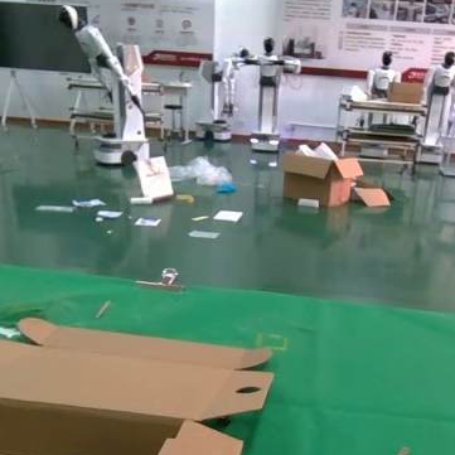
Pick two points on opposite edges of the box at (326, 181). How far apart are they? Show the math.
Physical size ≈ 58.5 cm
Edges: (284, 177), (350, 184)
Size in pixels = √((350 - 284)² + (184 - 177)²) = 66 px
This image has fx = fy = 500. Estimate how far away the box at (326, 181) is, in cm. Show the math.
Depth = focal length × physical size / size in pixels = 500 × 58.5 / 66 = 443.2 cm
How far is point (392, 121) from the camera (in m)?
5.701
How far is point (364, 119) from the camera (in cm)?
586.8
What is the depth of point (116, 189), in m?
4.382
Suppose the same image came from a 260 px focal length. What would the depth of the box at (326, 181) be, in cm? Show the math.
Depth = focal length × physical size / size in pixels = 260 × 58.5 / 66 = 230.5 cm
